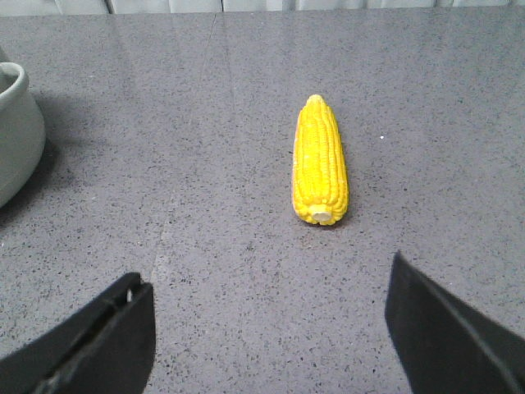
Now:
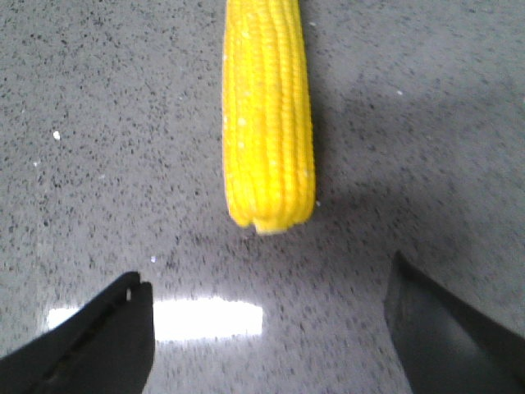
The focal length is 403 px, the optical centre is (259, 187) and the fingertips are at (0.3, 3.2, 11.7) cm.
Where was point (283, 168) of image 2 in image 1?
[330, 176]
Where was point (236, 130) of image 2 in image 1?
[302, 161]
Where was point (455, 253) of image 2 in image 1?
[445, 253]
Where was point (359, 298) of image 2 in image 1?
[381, 275]
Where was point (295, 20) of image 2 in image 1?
[335, 125]
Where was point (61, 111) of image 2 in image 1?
[192, 170]
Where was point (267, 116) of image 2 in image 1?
[321, 154]
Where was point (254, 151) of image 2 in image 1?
[313, 167]
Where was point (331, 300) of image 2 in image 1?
[361, 275]
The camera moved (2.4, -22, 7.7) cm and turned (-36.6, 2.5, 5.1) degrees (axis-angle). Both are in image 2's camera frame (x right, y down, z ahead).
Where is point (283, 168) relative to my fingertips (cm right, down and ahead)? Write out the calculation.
Match in image 1: (330, 176)
Lens distortion: small
Without the rotation = (330, 176) rotated by (36.6, -2.5, -5.1) degrees = (313, -136)
Parallax in y = -136 − 168 = -304 px
Pixels from centre = -136 − 187 = -323 px
Depth = (focal length × move down − pixels from centre × move ahead) / parallax = (403 × (-22) − (-323) × 7.7) / (-304) = (-8866 − (-2487.1)) / (-304) = -6378.9 / (-304) = 21.0 cm
Right of the camera = (x − centre x) × depth / focal length = (283 − 259) × 21.0 / 403 = 1.3 cm
Down from the camera = (y − centre y) × depth / focal length = (168 − 187) × 21.0 / 403 = -1.0 cm
From the fingertips = (right, down, depth) − fingertips = (1.3, -1.0, 21.0) − (0.3, 3.2, 11.7) = (1.0, -4.2, 9.3) cm
Between the fingers? no
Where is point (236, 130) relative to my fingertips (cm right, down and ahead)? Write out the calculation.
Match in image 1: (302, 161)
Lens distortion: small
Without the rotation = (302, 161) rotated by (36.6, -2.5, -5.1) degrees = (277, -158)
Parallax in y = -158 − 130 = -288 px
Pixels from centre = -158 − 187 = -345 px
Depth = (focal length × move down − pixels from centre × move ahead) / parallax = (403 × (-22) − (-345) × 7.7) / (-288) = (-8866 − (-2656.5)) / (-288) = -6209.5 / (-288) = 21.6 cm
Right of the camera = (x − centre x) × depth / focal length = (236 − 259) × 21.6 / 403 = -1.2 cm
Down from the camera = (y − centre y) × depth / focal length = (130 − 187) × 21.6 / 403 = -3.1 cm
From the fingertips = (right, down, depth) − fingertips = (-1.2, -3.1, 21.6) − (0.3, 3.2, 11.7) = (-1.5, -6.3, 9.9) cm
Between the fingers? no
